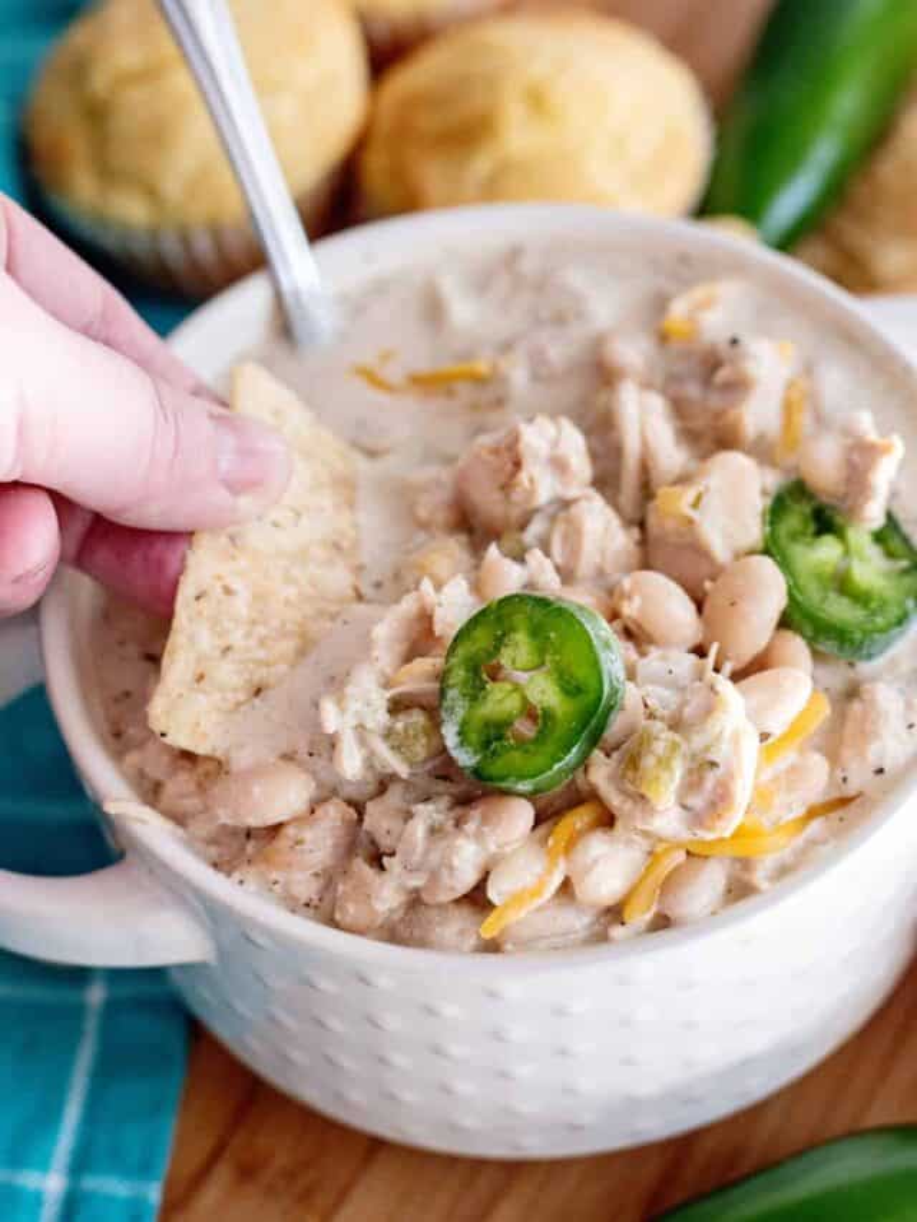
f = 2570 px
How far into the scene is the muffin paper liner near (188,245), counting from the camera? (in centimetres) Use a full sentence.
The muffin paper liner near (188,245) has a depth from the camera of 52.0 cm.
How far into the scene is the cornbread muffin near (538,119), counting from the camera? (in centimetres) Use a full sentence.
The cornbread muffin near (538,119) has a depth from the camera of 50.7 cm.
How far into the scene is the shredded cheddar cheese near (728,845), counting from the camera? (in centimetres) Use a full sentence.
The shredded cheddar cheese near (728,845) has a depth from the camera of 34.0 cm.
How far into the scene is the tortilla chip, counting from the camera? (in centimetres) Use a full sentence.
The tortilla chip has a depth from the camera of 36.9 cm.
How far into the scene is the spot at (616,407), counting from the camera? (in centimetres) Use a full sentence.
The spot at (616,407) has a depth from the camera of 37.9 cm.
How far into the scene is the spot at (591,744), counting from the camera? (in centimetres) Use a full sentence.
The spot at (591,744) has a depth from the camera of 33.7 cm.
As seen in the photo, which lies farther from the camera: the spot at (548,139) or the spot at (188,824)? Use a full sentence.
Of the spot at (548,139) and the spot at (188,824), the one with the larger depth is the spot at (548,139).
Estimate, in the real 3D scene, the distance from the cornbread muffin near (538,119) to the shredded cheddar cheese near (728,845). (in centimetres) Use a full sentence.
Taking depth into account, the cornbread muffin near (538,119) and the shredded cheddar cheese near (728,845) are 21.2 cm apart.
